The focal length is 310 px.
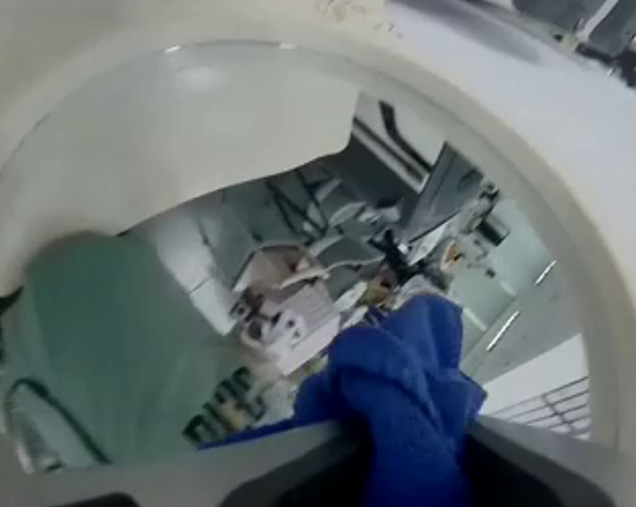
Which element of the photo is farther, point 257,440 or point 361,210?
point 361,210

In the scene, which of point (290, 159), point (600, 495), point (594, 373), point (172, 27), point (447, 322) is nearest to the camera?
point (600, 495)

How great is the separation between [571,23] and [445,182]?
2.072ft

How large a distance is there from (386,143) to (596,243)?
85.0 cm

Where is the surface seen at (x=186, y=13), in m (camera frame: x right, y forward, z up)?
(-0.210, 0.392, 0.335)

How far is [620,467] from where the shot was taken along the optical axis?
1.54 inches

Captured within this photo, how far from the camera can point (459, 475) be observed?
6.9 cm

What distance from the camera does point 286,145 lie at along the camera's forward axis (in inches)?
31.77

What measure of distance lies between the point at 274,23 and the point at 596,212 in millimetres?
430

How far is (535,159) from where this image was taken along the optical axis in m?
0.24

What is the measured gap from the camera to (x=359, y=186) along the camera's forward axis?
1178 mm

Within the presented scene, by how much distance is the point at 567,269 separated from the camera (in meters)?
0.20

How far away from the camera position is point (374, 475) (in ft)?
0.25

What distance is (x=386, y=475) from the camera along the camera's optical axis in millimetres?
75

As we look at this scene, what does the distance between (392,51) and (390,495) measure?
42.3 centimetres

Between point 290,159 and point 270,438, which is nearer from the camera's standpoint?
point 270,438

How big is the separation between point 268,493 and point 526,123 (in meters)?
0.39

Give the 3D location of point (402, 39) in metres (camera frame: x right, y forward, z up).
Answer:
(0.104, 0.395, 0.319)

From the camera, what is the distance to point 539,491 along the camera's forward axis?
0.05 m

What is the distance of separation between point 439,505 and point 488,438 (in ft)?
0.08

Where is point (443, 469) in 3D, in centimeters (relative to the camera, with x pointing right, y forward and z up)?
(3.1, 7.0, -6.1)

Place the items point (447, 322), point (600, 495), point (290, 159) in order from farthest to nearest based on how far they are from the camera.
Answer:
point (290, 159) → point (447, 322) → point (600, 495)
